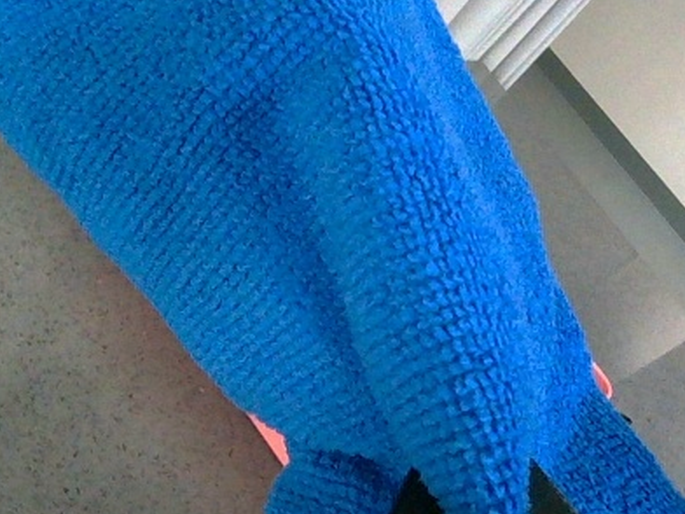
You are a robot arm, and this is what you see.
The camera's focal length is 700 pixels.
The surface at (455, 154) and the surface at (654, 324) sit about 94.8 centimetres from each other.
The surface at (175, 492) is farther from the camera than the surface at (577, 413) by 30.2 centimetres.
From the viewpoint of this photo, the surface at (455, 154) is 9.5 centimetres away.
